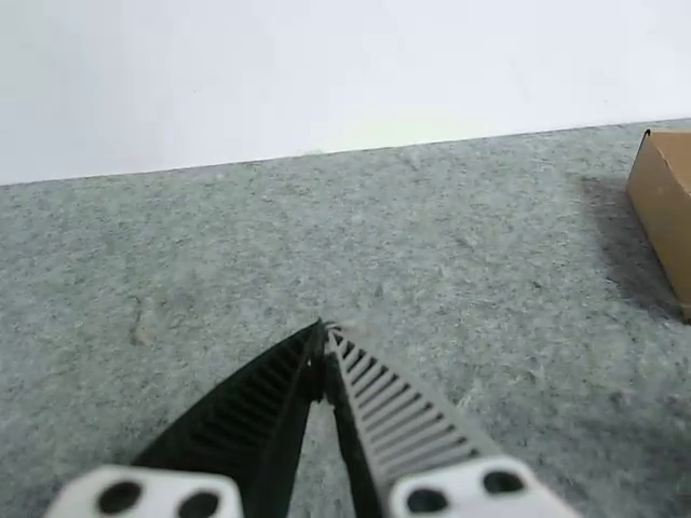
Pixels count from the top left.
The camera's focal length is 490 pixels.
Let me know the depth of the spot at pixel column 190, row 399. (in centimeters)
Roughly 24.3 centimetres.
Would you say the spot at pixel column 32, row 276 lies more than 20 centimetres from where the camera is? Answer yes or no.
Yes.
distance camera the spot at pixel column 534, row 387
(in centimeters)
Roughly 23.9 centimetres.
Does the spot at pixel column 70, row 440 lie farther from the camera than the spot at pixel column 512, row 205? Answer yes or no.
No.
Guess how far the spot at pixel column 424, row 75 is from the lens. (in centimeters)
Roughly 42.8 centimetres.
